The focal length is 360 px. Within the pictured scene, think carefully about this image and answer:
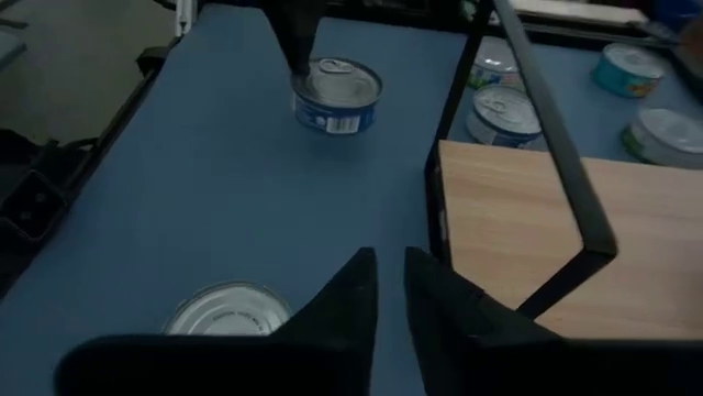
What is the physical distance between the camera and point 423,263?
9.1 centimetres

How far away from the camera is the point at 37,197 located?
27.2 cm

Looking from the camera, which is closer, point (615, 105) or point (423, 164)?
point (423, 164)

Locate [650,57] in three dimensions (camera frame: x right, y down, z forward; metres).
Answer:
(0.424, -0.204, 0.506)

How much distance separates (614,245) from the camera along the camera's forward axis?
0.110 metres

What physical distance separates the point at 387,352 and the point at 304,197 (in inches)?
5.98

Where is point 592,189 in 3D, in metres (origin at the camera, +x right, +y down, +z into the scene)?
(0.082, -0.004, 0.122)

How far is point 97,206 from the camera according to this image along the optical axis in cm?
30.3

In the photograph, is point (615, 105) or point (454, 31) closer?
point (615, 105)

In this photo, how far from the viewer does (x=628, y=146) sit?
41.8 cm

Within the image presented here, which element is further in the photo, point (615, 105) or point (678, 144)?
point (615, 105)

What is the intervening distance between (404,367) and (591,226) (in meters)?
0.178

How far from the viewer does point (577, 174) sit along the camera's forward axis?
12.5 centimetres

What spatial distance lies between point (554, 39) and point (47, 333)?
70.2cm

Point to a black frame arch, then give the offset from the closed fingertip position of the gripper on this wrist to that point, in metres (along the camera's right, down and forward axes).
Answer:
(549, 144), offset (0.063, -0.040, 0.025)

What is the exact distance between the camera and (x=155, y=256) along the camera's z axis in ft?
0.920

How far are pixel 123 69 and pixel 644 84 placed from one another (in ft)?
5.599

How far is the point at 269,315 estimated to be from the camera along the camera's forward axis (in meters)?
0.230
